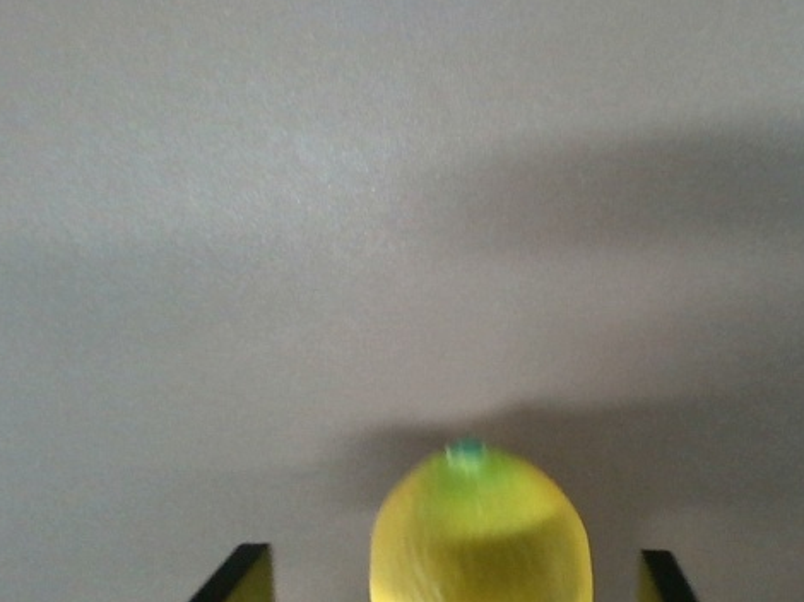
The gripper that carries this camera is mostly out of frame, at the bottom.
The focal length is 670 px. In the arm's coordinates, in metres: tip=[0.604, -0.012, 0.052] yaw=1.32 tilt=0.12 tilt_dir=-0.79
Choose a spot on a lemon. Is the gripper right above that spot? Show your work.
Lemon: at (479, 542)
Where the gripper would land: (456, 586)
Gap right in the image ≈ 0.007 m
Gap up in the image ≈ 0.017 m
Image right, in the arm's axes = (cos(yaw), sin(yaw)) = (cos(1.32), sin(1.32)) = (0.248, 0.969)
Image up, in the arm's axes = (-sin(yaw), cos(yaw)) = (-0.969, 0.248)
Move = gap right × image right + gap up × image up = 0.007 × (0.248, 0.969) + 0.017 × (-0.969, 0.248) = (-0.015, 0.011) m
Target = tip + move = (0.604, -0.012) + (-0.015, 0.011) = (0.589, -0.001) m
Distance to move = √((-0.015)² + 0.011²) = 0.019 m
Lined up (within 0.02 m)? 0.019 < 0.02, so yes
